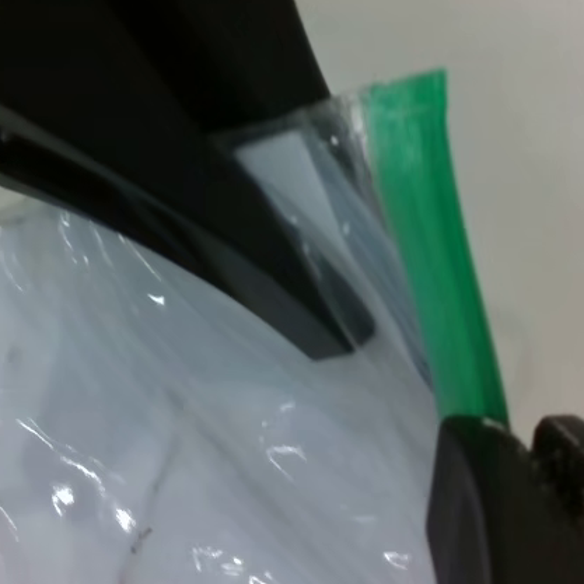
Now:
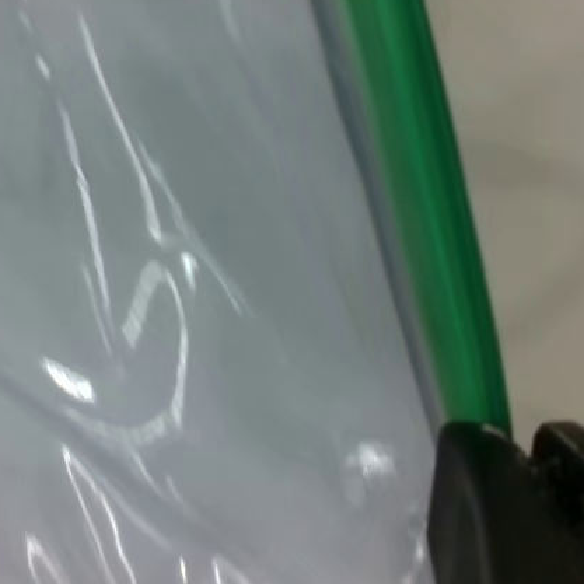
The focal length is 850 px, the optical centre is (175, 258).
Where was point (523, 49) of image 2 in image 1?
out of view
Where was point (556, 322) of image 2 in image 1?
out of view
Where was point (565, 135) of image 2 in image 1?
out of view
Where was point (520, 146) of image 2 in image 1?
out of view
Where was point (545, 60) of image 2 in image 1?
out of view
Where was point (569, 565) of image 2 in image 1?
on the gripper
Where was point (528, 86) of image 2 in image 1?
out of view
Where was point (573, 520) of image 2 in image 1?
on the gripper
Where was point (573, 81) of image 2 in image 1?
out of view
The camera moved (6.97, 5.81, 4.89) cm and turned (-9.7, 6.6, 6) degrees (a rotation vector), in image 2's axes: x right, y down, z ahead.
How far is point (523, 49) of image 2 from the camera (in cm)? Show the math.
In image 1: out of view, so can't triangulate
Estimated depth ≈ 19.7 cm
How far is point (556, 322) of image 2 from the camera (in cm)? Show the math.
In image 1: out of view, so can't triangulate
Estimated depth ≈ 18.1 cm
